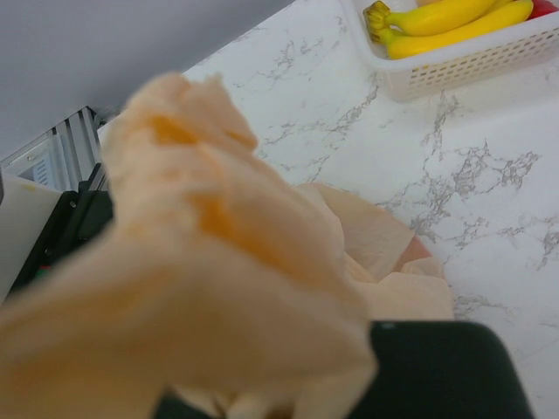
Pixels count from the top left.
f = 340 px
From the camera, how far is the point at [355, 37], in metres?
Roughly 0.367m

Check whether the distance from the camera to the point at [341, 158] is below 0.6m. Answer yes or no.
Yes

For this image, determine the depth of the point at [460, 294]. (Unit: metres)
Roughly 0.337m

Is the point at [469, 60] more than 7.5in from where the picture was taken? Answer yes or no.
Yes

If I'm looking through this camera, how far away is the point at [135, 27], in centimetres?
Roughly 56.5cm

